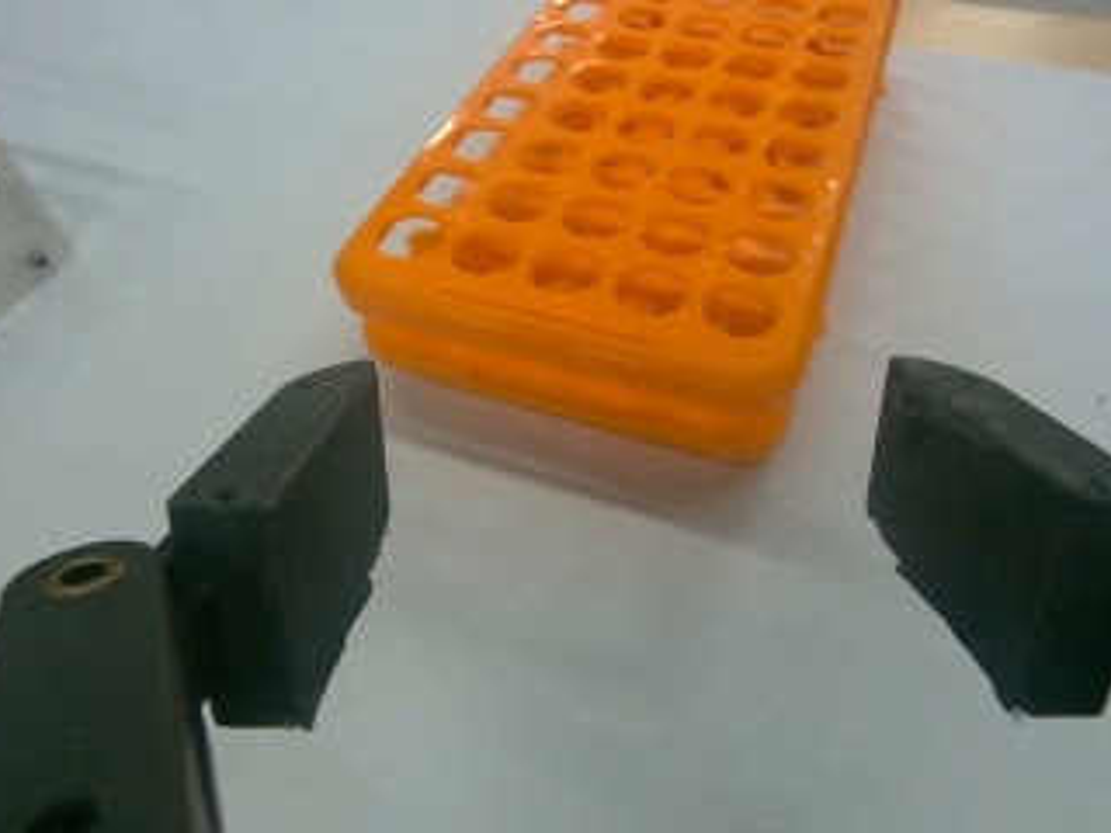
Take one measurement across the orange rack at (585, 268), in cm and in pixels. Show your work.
Real size ≈ 12.1 cm
Opposite edges: (433, 142), (839, 237)
Size in pixels = √((839 − 433)² + (237 − 142)²) = 417 px
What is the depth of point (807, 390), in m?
0.227
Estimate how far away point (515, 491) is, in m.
0.208
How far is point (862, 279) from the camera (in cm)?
25.5
